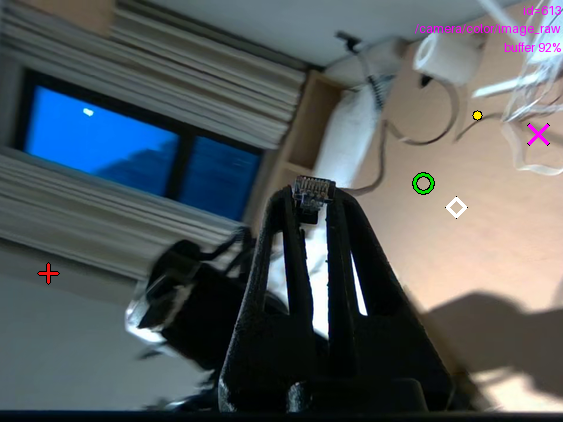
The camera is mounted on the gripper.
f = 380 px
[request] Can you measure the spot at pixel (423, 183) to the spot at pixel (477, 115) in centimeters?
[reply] 18.2 cm.
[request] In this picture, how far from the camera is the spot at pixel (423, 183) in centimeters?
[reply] 83.5 cm.
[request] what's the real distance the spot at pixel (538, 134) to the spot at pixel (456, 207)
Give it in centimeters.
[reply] 19.0 cm.
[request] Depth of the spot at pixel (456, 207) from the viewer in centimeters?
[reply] 68.8 cm.
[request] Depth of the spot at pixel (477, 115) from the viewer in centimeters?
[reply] 70.9 cm.
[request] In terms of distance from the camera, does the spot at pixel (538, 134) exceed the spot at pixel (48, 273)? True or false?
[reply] False.
